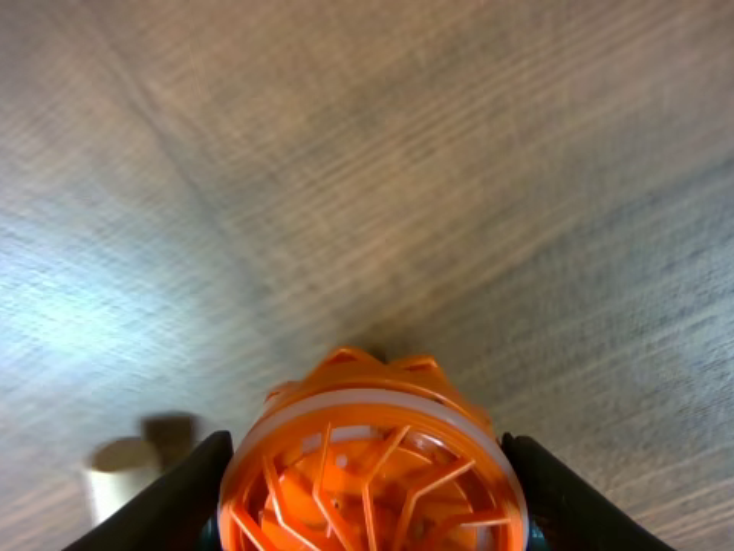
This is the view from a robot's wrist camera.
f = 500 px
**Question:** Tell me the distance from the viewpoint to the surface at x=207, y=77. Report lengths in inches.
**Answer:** around 4.4in

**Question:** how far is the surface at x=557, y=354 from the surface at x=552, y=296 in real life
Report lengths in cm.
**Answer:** around 1.5cm

